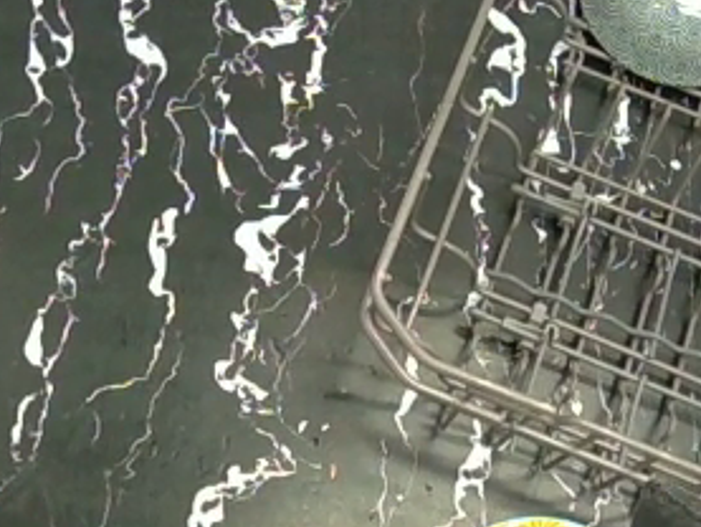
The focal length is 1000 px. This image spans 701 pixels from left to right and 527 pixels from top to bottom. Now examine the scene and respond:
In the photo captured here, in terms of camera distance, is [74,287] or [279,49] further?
[279,49]

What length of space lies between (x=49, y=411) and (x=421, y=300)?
0.675 ft

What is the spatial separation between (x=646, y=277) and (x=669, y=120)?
110mm

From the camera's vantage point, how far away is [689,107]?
2.052ft

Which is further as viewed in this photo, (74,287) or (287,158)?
(287,158)

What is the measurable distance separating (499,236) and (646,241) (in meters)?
0.087

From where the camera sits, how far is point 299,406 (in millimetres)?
517

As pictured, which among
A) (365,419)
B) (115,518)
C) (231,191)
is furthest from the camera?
(231,191)

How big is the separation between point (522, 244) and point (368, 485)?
168mm

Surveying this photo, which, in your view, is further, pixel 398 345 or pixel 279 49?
pixel 279 49

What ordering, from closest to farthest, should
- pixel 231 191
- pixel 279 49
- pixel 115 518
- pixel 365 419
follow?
pixel 115 518
pixel 365 419
pixel 231 191
pixel 279 49

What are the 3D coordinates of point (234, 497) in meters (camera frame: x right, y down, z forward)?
(-0.059, 0.118, 0.493)

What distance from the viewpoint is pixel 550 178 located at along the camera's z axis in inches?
23.28

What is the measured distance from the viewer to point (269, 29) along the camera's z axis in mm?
611

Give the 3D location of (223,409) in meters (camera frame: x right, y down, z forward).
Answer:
(-0.066, 0.076, 0.511)

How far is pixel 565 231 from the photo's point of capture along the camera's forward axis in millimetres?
580

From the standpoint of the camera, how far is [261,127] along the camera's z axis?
0.583m

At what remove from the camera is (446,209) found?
1.888ft

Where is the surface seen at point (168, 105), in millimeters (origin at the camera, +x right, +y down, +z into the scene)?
(-104, -90, 581)

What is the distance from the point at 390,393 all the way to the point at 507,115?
0.192 metres

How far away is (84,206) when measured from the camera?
1.798ft

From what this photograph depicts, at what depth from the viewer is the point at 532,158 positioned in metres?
0.596

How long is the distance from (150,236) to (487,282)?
188 mm
